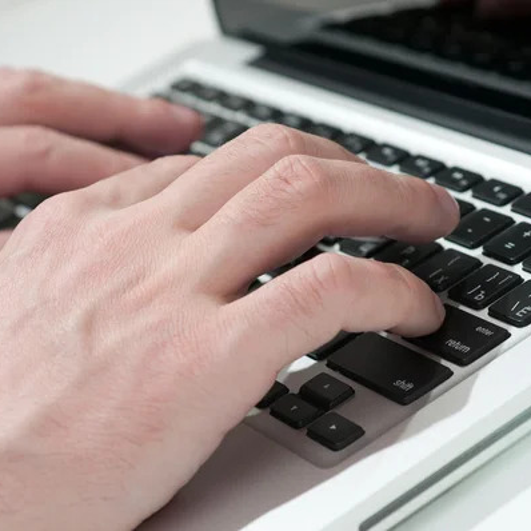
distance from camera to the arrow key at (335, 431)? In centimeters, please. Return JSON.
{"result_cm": 44.9}

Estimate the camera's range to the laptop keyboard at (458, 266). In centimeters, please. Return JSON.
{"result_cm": 50.1}

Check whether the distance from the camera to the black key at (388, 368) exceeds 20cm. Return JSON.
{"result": true}

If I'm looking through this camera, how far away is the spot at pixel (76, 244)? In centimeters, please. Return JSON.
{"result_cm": 49.5}

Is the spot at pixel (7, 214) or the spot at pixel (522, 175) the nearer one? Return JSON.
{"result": "spot at pixel (522, 175)"}

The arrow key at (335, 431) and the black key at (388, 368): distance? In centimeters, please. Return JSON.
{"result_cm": 2.9}

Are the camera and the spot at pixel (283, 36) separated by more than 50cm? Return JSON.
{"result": true}

